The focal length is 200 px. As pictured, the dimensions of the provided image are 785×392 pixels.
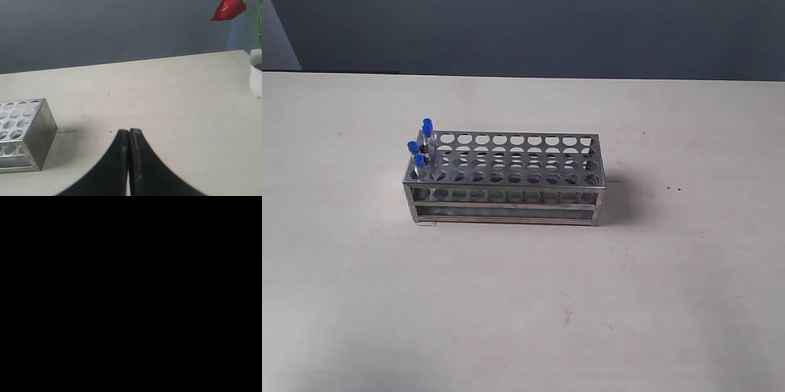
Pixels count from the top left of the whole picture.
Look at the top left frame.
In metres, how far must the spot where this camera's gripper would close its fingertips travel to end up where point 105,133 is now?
0.324

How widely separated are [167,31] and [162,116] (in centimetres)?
54.5

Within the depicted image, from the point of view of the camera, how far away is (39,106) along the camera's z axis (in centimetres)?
39.6

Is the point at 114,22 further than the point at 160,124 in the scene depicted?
Yes

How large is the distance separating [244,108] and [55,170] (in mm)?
413

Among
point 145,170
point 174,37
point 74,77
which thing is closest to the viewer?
point 145,170

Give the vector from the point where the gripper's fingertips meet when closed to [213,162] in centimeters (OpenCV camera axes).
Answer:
(14.5, 9.6, 23.4)

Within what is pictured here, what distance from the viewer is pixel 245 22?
0.812m

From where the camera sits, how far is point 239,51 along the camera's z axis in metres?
0.662

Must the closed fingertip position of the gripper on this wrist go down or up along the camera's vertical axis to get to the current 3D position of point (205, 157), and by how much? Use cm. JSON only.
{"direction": "down", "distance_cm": 9.1}

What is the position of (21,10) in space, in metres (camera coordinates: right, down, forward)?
(-0.457, -0.335, 0.857)

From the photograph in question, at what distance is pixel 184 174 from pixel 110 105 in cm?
23.9

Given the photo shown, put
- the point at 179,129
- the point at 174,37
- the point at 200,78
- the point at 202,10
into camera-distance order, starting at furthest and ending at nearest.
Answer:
the point at 174,37 → the point at 202,10 → the point at 200,78 → the point at 179,129

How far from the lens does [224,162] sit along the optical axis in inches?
13.86

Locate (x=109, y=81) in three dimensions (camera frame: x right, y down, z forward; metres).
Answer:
(-0.062, -0.022, 0.594)

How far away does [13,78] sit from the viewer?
2.158 feet

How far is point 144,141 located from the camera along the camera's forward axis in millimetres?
99

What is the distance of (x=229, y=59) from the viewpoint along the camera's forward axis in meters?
0.631

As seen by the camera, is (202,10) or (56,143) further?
(202,10)

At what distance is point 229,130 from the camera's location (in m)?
0.408

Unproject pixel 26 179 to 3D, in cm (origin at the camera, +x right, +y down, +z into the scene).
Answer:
(-18.6, 16.2, 36.3)

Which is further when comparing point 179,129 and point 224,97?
point 224,97

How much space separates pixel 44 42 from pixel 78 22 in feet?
0.648

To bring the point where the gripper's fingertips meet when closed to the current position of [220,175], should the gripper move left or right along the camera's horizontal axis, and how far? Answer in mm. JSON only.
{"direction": "right", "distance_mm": 148}

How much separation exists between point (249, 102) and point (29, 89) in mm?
590

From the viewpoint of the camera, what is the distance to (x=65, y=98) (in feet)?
1.793

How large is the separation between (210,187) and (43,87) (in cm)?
50.1
